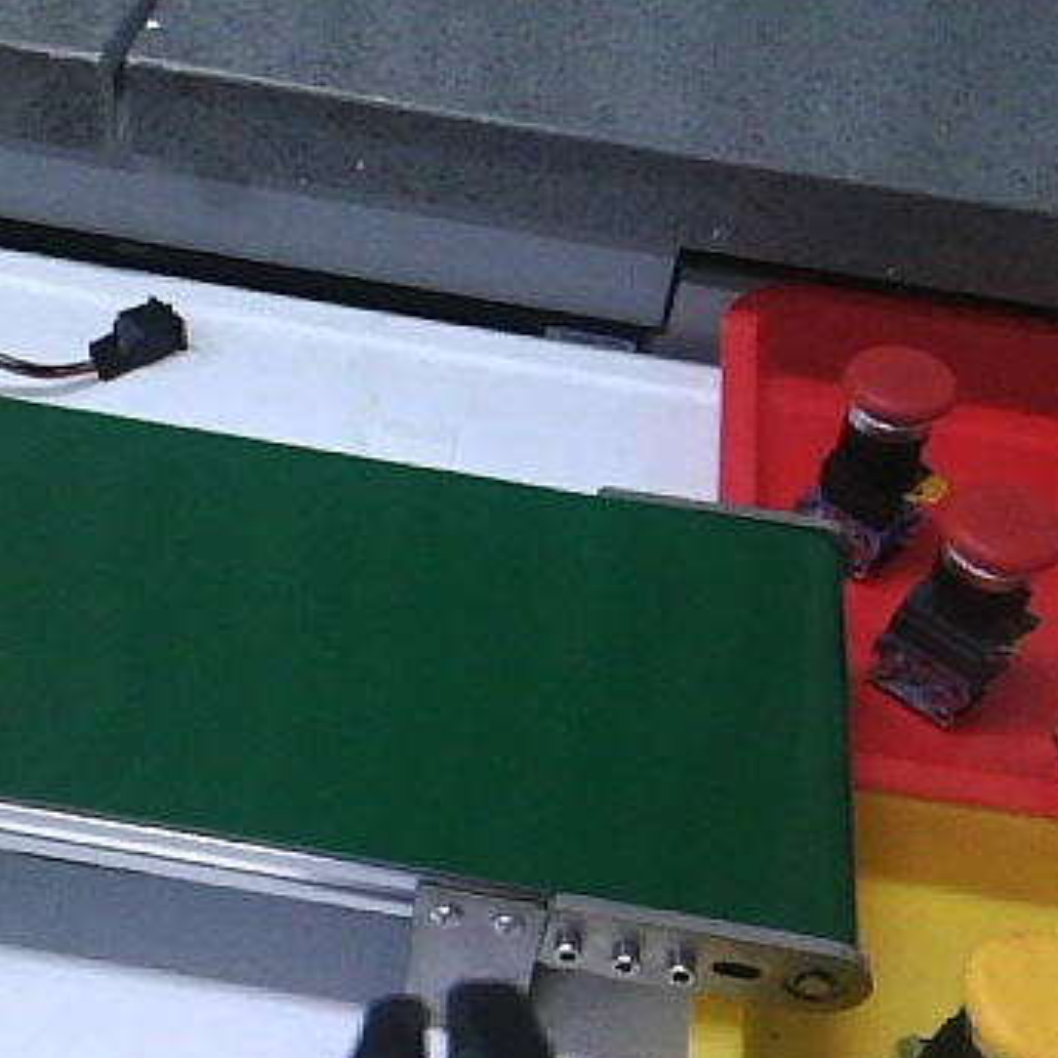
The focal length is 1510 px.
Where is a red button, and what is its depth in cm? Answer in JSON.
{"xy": [902, 385], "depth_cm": 50.4}
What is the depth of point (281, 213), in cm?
62.1
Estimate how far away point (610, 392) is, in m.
0.62
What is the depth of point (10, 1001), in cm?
42.3
